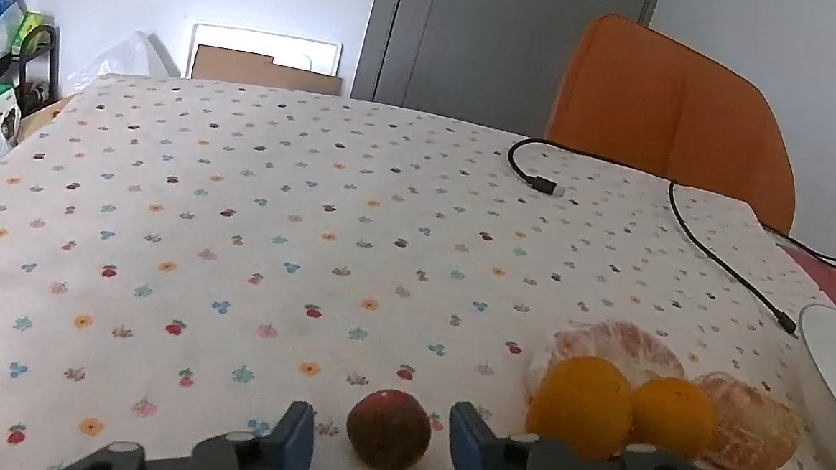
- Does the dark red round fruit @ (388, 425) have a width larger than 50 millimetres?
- No.
